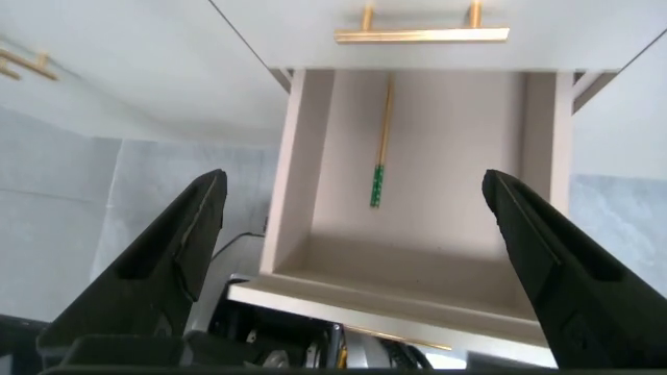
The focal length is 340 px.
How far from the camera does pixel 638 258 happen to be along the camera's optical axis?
2.320ft

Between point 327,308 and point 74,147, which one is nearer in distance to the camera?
point 327,308

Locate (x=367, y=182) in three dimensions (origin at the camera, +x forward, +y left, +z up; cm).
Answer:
(57.6, -6.0, 0.7)

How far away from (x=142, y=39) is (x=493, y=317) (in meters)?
0.482

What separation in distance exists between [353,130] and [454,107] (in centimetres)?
16.6

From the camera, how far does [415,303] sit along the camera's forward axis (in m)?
0.390

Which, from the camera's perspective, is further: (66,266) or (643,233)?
(66,266)

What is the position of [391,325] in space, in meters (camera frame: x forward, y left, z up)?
(0.364, -0.064, -0.148)

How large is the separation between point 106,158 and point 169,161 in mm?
221

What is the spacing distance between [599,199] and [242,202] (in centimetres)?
90.1

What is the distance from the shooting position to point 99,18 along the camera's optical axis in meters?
0.336

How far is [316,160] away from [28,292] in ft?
3.381

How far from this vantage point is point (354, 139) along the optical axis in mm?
586

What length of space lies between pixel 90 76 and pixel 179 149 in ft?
1.974

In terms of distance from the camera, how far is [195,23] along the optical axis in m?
0.320

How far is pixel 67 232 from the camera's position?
3.486 ft

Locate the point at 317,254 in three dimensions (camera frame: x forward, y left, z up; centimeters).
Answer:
(57.5, 2.4, -11.4)

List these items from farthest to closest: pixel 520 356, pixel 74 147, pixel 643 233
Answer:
pixel 74 147 → pixel 643 233 → pixel 520 356

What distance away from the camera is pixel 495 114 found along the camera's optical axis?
0.511m

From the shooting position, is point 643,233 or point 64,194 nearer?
point 643,233

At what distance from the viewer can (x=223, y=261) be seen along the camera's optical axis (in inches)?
31.24

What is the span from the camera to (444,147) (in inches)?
21.33

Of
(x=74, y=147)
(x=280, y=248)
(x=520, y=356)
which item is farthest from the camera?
(x=74, y=147)
